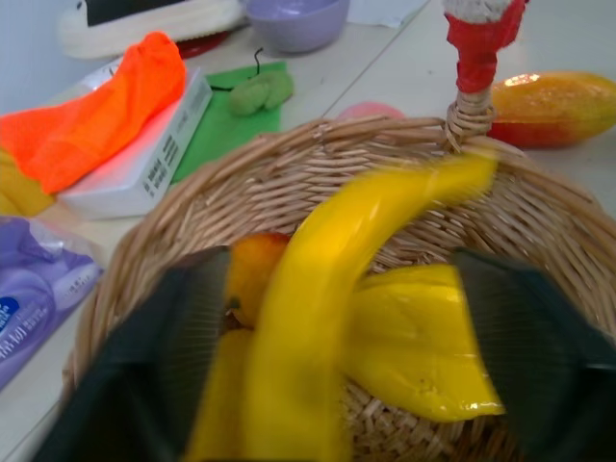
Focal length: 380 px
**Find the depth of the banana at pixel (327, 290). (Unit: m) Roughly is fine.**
about 0.13 metres

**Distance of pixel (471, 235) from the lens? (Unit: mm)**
about 193 millimetres

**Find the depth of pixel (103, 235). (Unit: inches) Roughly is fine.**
about 13 inches

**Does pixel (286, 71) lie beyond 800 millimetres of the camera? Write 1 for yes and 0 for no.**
0

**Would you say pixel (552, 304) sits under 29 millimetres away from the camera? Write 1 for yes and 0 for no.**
0

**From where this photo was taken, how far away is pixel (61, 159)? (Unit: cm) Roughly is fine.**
about 30 centimetres

